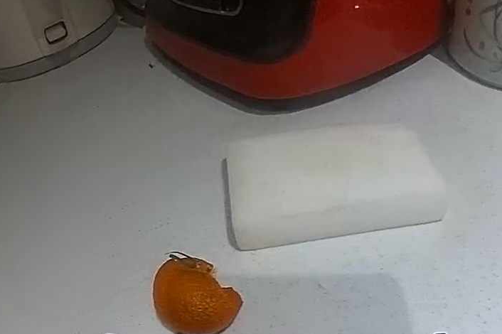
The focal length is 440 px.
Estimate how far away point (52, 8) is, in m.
0.308
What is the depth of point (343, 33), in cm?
23.7
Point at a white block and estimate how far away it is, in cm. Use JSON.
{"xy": [333, 192], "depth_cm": 19.7}
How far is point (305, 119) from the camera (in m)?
0.263
